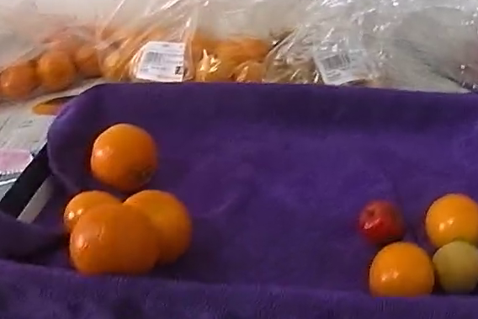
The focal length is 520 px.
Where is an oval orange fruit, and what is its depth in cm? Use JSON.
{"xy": [171, 242], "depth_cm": 25.6}
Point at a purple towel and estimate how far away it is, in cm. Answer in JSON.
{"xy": [273, 171], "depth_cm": 33.9}
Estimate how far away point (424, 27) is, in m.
0.371
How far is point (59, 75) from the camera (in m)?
0.458
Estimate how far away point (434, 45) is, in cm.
38.0
